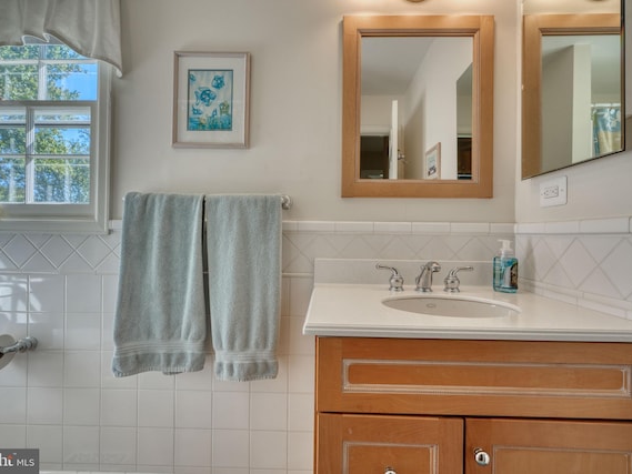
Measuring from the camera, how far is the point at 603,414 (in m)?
0.64

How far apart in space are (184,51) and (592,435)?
1.65 meters

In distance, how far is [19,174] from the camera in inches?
50.5

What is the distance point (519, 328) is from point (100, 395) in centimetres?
147

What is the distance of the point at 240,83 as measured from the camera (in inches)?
48.1

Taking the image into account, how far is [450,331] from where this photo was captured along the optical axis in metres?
0.66

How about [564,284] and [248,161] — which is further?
[248,161]

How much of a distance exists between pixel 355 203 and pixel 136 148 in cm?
88

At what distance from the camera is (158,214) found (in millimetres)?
1143

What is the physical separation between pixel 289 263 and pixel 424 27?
3.35 feet

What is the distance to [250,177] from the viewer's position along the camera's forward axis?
1227 mm

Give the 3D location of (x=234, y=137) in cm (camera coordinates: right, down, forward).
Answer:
(-31, -39, 123)

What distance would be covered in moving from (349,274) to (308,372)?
1.36 ft

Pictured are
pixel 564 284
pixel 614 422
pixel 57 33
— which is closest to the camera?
pixel 614 422

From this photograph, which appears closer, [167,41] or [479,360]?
[479,360]

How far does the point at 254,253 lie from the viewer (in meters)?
1.14

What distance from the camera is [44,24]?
1.13 m

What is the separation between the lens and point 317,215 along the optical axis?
48.1 inches

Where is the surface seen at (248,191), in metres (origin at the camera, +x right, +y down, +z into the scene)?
(-0.26, -0.18, 1.22)

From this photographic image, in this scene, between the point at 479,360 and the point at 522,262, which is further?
the point at 522,262

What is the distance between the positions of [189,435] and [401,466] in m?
0.93

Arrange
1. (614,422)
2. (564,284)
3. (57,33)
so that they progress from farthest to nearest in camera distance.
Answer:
1. (57,33)
2. (564,284)
3. (614,422)

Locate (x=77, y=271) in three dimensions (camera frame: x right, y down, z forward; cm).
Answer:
(-94, 13, 125)
